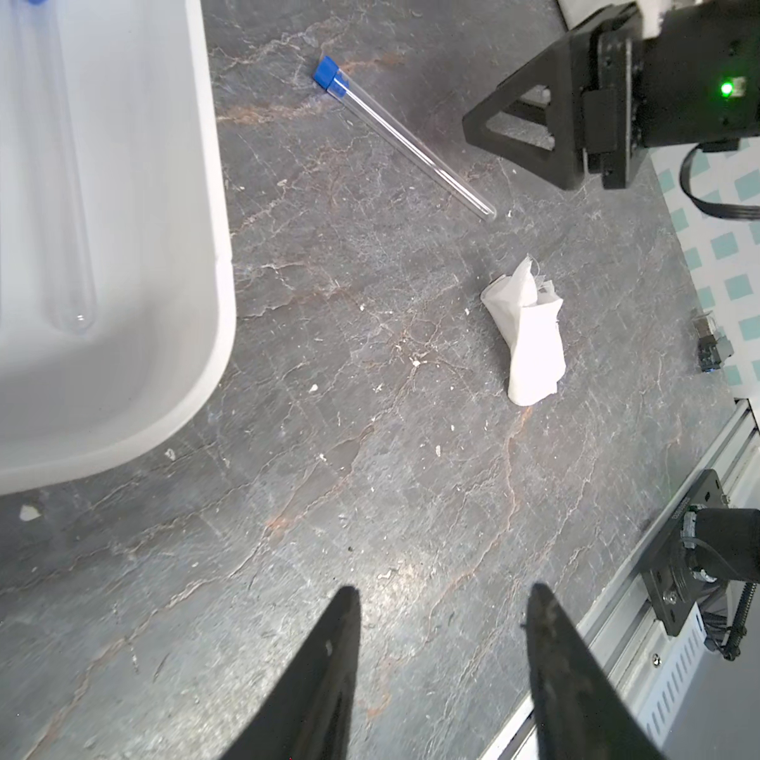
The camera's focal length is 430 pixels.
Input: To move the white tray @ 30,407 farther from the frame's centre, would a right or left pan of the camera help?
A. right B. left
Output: A
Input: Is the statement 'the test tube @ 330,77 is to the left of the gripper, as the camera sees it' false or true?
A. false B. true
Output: B
